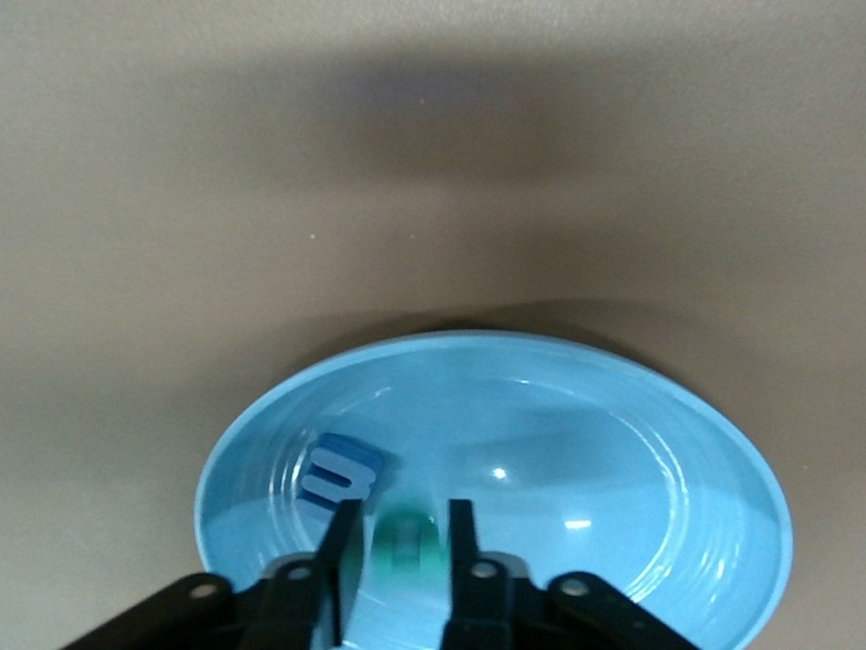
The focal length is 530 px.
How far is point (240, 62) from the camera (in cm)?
12.9
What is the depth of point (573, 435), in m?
0.17
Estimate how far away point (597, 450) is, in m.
0.17
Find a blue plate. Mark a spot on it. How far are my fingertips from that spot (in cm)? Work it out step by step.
Where the fingertips would meet: pixel (404, 529), depth: about 16.4 cm
Blue plate: pixel (593, 466), depth: about 17.7 cm
Forward = object depth - fingertip depth = 17.7 - 16.4 = 1.3 cm
Right of the fingertips: about 6.3 cm
Down from the fingertips: about -1.7 cm
Total distance = sqrt(forward^2 + right^2 + down^2) = sqrt(1.3^2 + 6.3^2 + (-1.7)^2) = 6.7 cm
